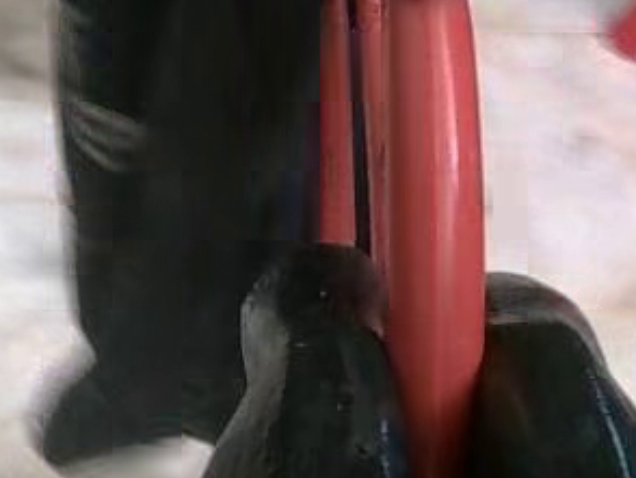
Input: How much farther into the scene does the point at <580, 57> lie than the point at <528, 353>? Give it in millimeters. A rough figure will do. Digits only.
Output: 1041
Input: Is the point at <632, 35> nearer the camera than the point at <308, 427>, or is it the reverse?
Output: point at <308, 427>
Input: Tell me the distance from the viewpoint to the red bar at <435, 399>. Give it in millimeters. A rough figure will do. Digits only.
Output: 73
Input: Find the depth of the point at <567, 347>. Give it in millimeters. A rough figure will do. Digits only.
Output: 72
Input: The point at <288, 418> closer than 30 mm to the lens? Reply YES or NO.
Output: NO.
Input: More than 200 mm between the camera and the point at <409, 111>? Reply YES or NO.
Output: NO.
